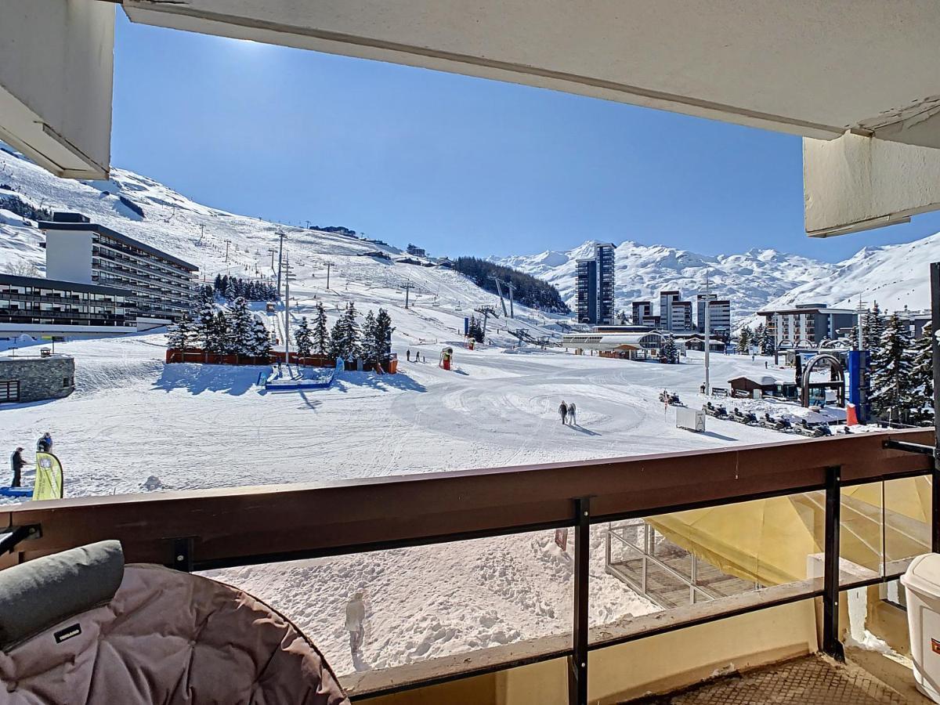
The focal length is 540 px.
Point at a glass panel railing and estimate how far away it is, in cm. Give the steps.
Position in the image: (708, 560)
Endpoints: (591, 588), (822, 532)
Apparent size = √((822 − 591)² + (588 − 532)²) = 238 px
Actual size ≈ 102.7 cm
Distance = focal length × actual size ÷ apparent size = 540 × 102.7 ÷ 238 = 233.0 cm
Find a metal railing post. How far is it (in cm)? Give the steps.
Position in the image: (832, 565)
Endpoints: (830, 655), (832, 467)
Apparent size = √((832 − 830)² + (655 − 467)²) = 188 px
Actual size ≈ 80.9 cm
Distance = focal length × actual size ÷ apparent size = 540 × 80.9 ÷ 188 = 232.4 cm
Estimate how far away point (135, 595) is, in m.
1.97
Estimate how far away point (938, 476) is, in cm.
240.3
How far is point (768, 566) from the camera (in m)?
2.39
